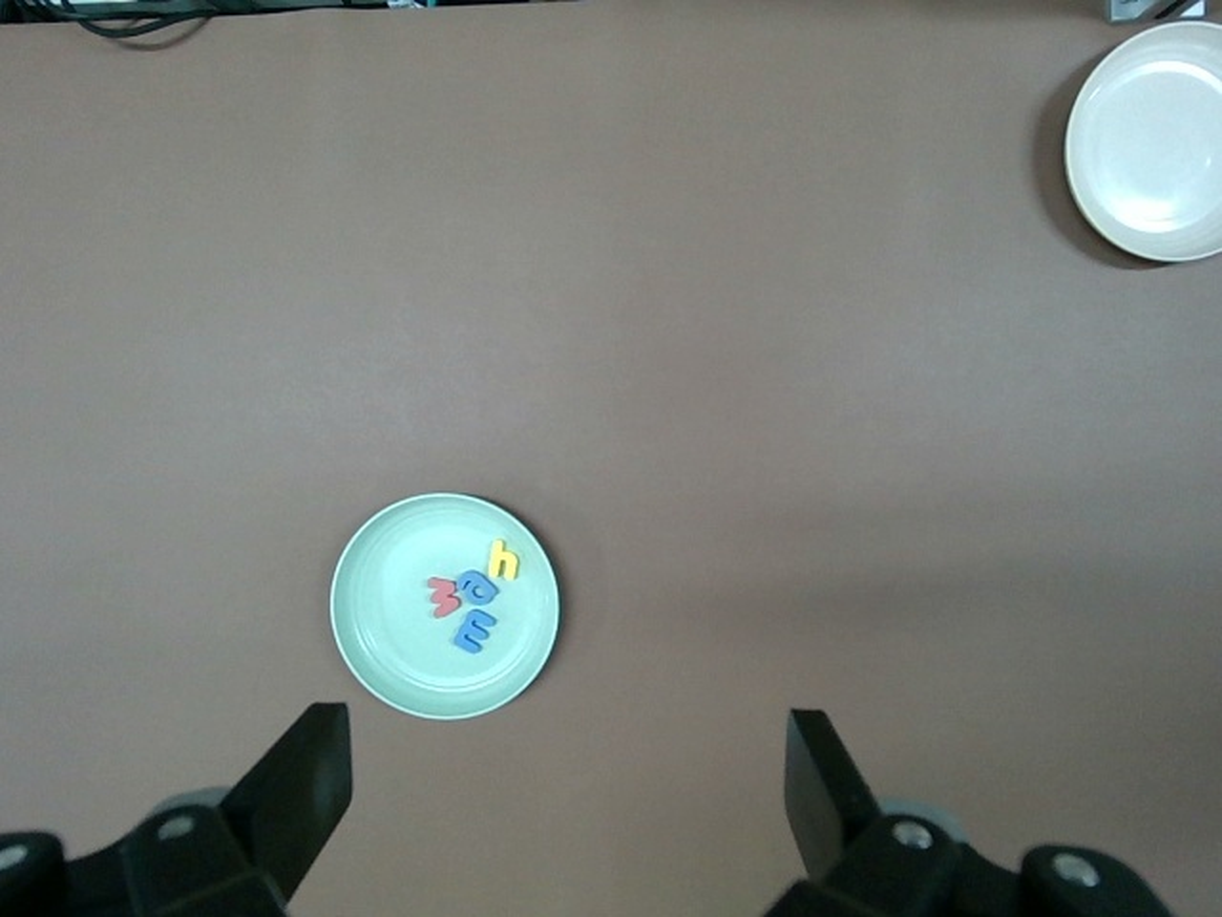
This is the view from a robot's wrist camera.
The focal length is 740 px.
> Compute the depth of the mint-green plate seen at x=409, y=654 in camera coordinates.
I'd estimate 66.5 centimetres.
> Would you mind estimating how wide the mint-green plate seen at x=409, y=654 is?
19.8 centimetres wide.
